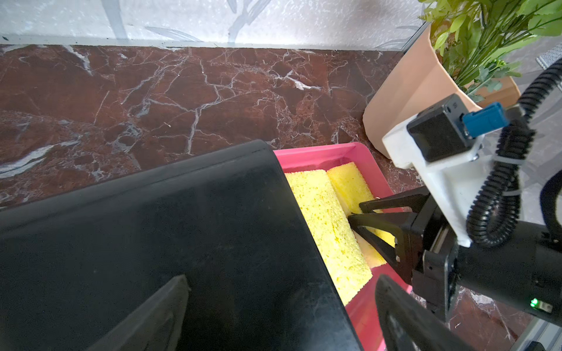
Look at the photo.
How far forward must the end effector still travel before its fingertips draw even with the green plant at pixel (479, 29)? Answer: ~27.4 cm.
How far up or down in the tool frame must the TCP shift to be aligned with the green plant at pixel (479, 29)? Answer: Up: 13.4 cm.
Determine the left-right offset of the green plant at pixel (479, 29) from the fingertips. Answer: Right: 28.4 cm.
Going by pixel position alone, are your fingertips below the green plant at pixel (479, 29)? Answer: Yes.
